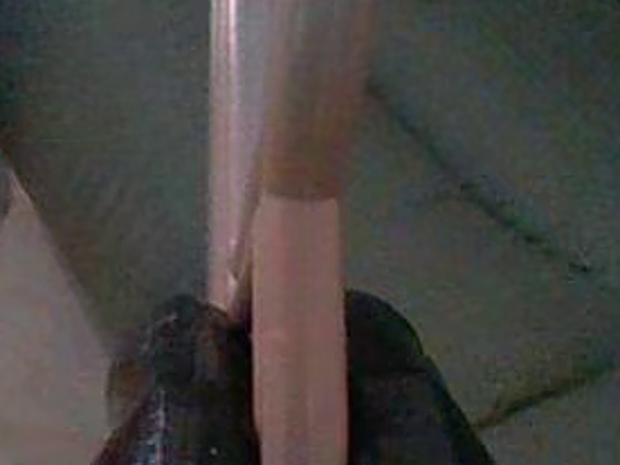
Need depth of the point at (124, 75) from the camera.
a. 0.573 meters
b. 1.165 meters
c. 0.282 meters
a
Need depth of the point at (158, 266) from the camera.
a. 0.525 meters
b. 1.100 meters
a
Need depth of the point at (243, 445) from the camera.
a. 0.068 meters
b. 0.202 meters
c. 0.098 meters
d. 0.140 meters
a
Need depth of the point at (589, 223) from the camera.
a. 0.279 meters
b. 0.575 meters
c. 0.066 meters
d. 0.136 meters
b
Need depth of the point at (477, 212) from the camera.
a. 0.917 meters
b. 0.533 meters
b
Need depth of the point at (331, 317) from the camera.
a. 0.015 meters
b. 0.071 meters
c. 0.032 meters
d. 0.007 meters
b
